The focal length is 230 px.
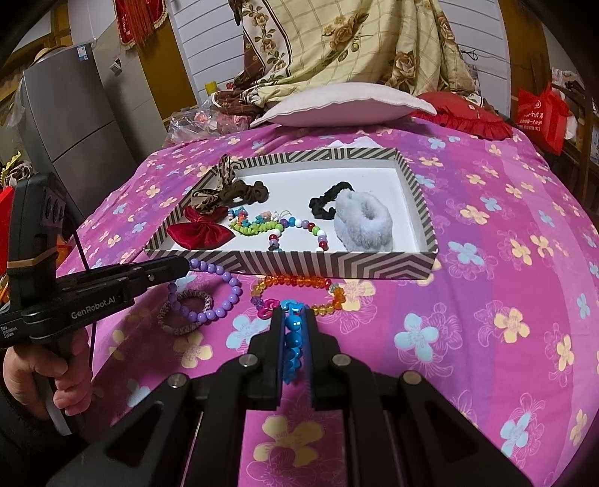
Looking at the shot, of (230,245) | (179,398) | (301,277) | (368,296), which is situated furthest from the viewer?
(230,245)

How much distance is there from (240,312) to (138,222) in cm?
36.3

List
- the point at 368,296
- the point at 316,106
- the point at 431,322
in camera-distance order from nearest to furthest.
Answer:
the point at 431,322
the point at 368,296
the point at 316,106

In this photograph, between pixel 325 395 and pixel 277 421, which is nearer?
pixel 325 395

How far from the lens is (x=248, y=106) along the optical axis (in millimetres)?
793

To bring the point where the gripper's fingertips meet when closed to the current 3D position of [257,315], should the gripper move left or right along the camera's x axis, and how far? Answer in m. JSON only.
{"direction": "left", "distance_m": 0.029}

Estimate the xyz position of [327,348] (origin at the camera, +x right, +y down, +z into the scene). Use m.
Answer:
(0.016, 0.038, 0.088)

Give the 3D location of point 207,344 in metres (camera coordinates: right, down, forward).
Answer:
(-0.073, 0.080, 0.187)

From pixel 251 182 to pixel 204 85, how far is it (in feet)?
3.52

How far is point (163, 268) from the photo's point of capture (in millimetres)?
164

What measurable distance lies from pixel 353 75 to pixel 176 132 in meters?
0.75

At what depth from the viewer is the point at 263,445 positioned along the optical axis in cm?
12.0

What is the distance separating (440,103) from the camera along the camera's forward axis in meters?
0.45

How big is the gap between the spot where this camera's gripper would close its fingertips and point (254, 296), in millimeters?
90

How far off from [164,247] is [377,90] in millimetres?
532

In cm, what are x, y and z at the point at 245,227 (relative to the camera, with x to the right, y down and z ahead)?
(-5.4, -3.5, 27.8)

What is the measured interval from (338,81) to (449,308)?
827mm

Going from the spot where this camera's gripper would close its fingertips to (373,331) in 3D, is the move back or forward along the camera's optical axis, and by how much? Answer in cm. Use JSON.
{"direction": "forward", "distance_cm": 3.7}

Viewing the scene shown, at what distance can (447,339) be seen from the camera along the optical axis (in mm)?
140

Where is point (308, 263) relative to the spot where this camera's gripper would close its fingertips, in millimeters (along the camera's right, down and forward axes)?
(16, -30, 69)

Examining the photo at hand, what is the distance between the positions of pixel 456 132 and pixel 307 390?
635 millimetres

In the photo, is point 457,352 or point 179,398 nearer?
point 179,398

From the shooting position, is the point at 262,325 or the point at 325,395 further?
the point at 262,325

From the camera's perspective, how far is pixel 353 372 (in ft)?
0.23

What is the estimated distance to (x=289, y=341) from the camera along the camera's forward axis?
0.395 feet

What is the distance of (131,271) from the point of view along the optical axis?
13.6 centimetres

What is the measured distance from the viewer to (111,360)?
18.5 cm
